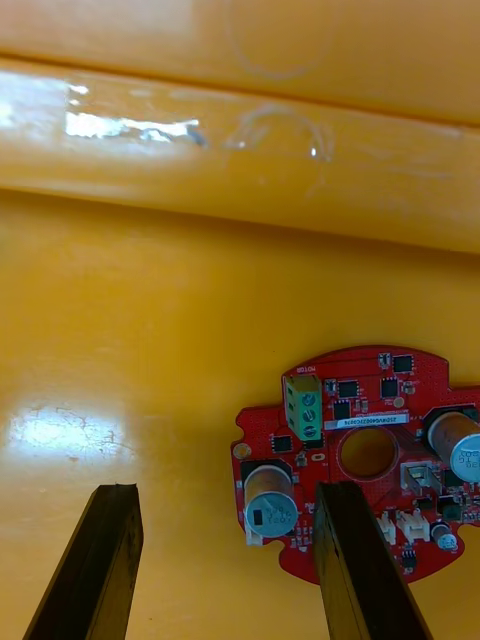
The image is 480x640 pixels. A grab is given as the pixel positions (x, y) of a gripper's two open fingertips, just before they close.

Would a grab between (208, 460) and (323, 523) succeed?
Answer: Yes

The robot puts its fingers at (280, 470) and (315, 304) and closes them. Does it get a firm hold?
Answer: No

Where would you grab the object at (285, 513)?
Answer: [[212, 495], [328, 483]]

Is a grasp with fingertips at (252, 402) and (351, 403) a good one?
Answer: Yes

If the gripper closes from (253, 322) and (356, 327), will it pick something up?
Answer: No

